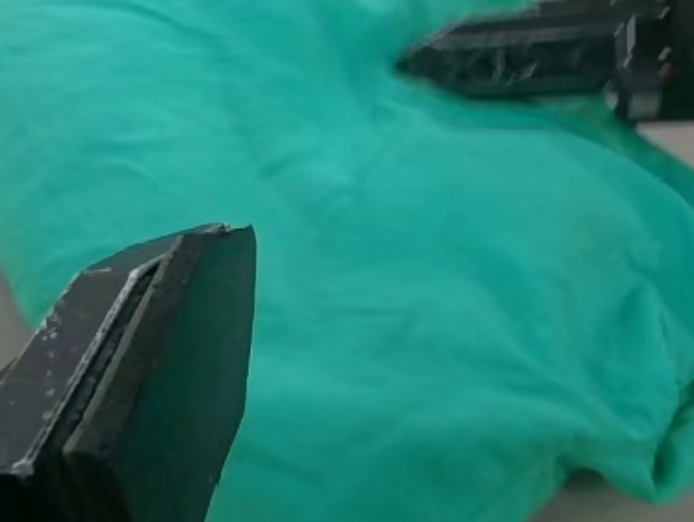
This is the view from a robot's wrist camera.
**Question:** What's the distance between the spot at x=28, y=313 and the shorts at x=295, y=207?
(A) 6.0 cm
(B) 10.5 cm
**Answer:** A

**Question:** How far away does the shorts at x=295, y=207 sit from the point where this was shot?
(A) 17.5 cm
(B) 27.1 cm
**Answer:** A

**Question:** Looking at this photo, what's the depth of the spot at x=110, y=138?
(A) 27.7 cm
(B) 17.8 cm
**Answer:** B

**Question:** How far is the spot at x=2, y=32 from me, looking through this camera?
(A) 6.1 cm
(B) 13.4 cm
(C) 19.9 cm
(D) 9.0 cm
**Answer:** C

**Question:** The spot at x=2, y=32 from the spot at x=418, y=179, distance?
(A) 11.7 cm
(B) 7.3 cm
**Answer:** A

**Question:** The spot at x=301, y=30 is how far from the spot at x=459, y=428?
(A) 22.1 cm
(B) 13.2 cm
**Answer:** B

**Question:** Guess how far the spot at x=418, y=179 is from the lens.
(A) 19.3 cm
(B) 10.4 cm
**Answer:** A

**Question:** hey which is further back, the spot at x=28, y=313 or the spot at x=360, y=117
(A) the spot at x=28, y=313
(B) the spot at x=360, y=117
**Answer:** B

